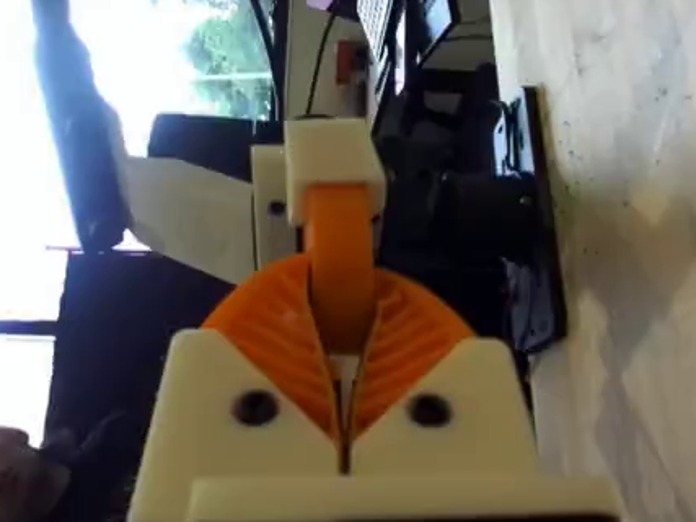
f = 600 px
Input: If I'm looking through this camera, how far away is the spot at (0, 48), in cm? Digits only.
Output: 262.4
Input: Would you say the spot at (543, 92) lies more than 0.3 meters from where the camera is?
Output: yes
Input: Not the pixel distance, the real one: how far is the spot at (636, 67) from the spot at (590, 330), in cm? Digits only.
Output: 15.2
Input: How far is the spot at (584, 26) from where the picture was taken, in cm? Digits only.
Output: 38.9
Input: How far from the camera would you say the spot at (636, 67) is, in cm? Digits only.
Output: 32.7
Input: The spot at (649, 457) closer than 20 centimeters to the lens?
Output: no
